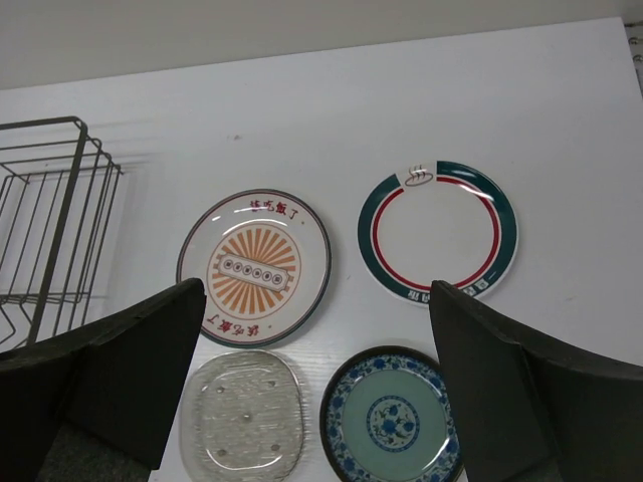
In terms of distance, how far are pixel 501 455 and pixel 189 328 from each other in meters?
0.100

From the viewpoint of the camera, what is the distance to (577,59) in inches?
19.74

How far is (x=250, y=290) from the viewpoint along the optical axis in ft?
1.592

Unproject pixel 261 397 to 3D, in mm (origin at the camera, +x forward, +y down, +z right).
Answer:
(442, 179, -77)

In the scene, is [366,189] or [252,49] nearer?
[366,189]

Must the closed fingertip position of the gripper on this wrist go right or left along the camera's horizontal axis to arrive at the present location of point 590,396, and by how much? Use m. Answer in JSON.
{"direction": "right", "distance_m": 0.044}

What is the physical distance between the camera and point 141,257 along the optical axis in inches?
21.19

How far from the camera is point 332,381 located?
419mm

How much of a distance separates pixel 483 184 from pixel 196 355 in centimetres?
40.0

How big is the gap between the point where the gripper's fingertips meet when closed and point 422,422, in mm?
317

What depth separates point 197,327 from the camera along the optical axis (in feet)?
0.469

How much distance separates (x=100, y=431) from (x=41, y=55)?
2.537ft

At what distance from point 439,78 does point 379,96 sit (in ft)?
0.277

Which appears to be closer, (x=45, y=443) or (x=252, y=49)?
(x=45, y=443)

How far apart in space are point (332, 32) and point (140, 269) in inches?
16.80

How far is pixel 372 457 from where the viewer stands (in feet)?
1.304

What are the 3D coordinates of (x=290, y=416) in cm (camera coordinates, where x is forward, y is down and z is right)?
(42.7, 19.4, -4.3)

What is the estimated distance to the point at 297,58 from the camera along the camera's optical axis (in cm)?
59.8

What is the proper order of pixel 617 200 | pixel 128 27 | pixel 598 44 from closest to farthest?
1. pixel 617 200
2. pixel 598 44
3. pixel 128 27

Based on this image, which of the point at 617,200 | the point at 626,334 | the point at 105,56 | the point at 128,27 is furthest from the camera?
the point at 105,56

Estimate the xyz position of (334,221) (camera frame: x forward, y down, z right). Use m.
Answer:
(0.496, -0.021, 0.005)

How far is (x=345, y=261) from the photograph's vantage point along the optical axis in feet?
1.562

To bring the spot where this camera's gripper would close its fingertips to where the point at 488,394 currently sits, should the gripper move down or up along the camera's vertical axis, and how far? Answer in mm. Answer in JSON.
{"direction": "down", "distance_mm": 18}

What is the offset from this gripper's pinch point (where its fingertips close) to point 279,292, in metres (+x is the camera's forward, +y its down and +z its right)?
(0.328, 0.047, -0.055)

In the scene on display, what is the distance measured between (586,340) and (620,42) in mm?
384

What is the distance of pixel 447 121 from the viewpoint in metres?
0.510
